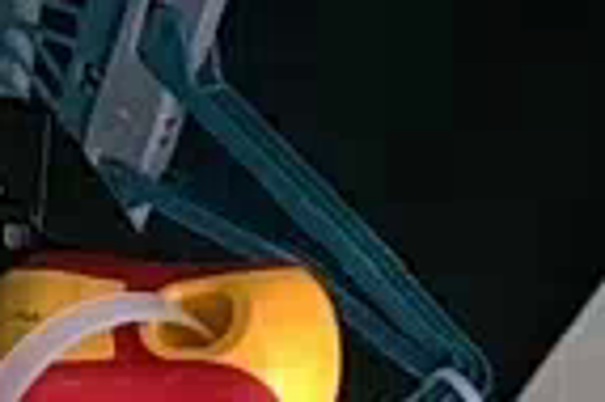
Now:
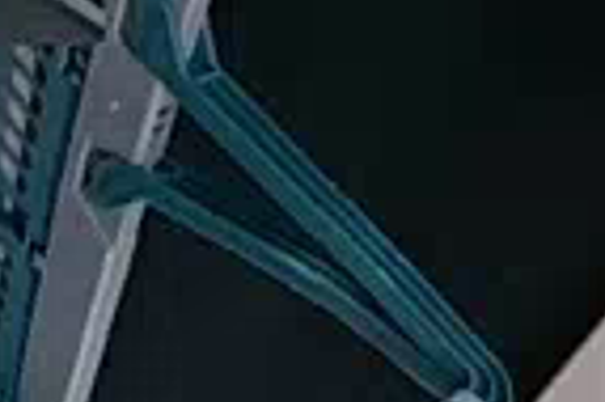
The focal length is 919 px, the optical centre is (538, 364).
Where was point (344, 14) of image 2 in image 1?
[321, 35]
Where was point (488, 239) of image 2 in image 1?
[464, 249]
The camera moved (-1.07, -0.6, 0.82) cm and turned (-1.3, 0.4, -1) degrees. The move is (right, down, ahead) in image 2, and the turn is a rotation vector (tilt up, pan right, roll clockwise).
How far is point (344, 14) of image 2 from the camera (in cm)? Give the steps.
In image 1: (321, 35)
Lens distortion: small
Corrected for the turn = (321, 35) rotated by (1.3, -0.4, 1) degrees = (318, 7)
Disparity in x = 318 - 344 = -26 px
Pixels from centre = 318 - 538 = -220 px
Depth = (focal length * move right - pixels from centre * move ahead) / disparity = (919 * (-1.07) - (-220) * 0.82) / (-26) = (-983.33 - (-180.4)) / (-26) = -802.93 / (-26) = 30.9 cm
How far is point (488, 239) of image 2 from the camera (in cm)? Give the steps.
In image 1: (464, 249)
Lens distortion: small
Corrected for the turn = (464, 249) rotated by (1.3, -0.4, 1) degrees = (460, 226)
Disparity in x = 460 - 488 = -28 px
Pixels from centre = 460 - 538 = -78 px
Depth = (focal length * move right - pixels from centre * move ahead) / disparity = (919 * (-1.07) - (-78) * 0.82) / (-28) = (-983.33 - (-63.96)) / (-28) = -919.37 / (-28) = 32.8 cm
